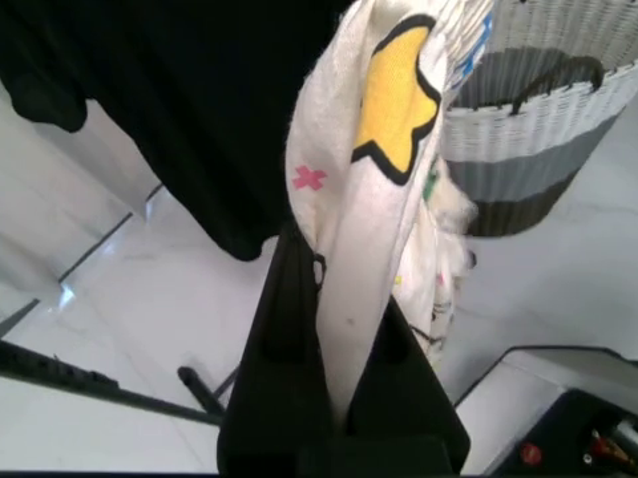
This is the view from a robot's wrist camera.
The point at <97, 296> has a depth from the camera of 54.1in.
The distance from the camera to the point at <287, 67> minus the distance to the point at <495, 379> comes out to -12.4in.
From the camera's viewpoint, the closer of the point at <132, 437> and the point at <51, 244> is the point at <132, 437>.
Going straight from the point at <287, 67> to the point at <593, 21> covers 30.5in.
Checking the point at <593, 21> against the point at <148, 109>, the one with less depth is the point at <148, 109>.
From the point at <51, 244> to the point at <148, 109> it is 42.6in.
